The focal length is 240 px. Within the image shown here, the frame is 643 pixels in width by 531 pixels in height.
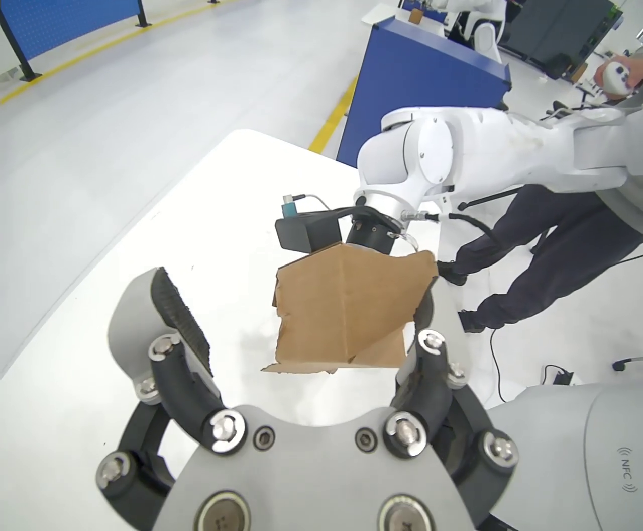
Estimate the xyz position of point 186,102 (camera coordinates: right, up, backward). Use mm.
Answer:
(-976, 1304, -1786)

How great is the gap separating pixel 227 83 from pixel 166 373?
264.8 cm

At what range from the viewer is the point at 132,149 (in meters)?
1.462

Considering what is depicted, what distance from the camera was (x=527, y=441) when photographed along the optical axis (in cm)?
27.7

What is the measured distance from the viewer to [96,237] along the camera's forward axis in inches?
44.89

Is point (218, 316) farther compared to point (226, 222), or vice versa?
point (226, 222)

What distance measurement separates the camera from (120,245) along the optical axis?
42.6cm

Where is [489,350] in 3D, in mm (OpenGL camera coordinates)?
(889, -397, -1173)

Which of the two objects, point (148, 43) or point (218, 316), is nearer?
point (218, 316)

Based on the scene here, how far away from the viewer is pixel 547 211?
0.751 metres

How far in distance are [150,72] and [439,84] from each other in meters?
2.331

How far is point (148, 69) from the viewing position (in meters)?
1.944

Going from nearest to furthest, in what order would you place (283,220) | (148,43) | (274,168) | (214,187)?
(283,220), (214,187), (274,168), (148,43)

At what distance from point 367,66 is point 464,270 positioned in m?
1.095

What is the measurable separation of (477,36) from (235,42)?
232.0cm

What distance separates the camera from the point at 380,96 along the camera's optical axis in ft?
3.754

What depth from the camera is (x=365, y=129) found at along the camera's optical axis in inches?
51.24

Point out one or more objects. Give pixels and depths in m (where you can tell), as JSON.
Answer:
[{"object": "carton", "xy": [346, 311]}, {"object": "blue partition", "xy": [427, 90], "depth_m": 1.039}]
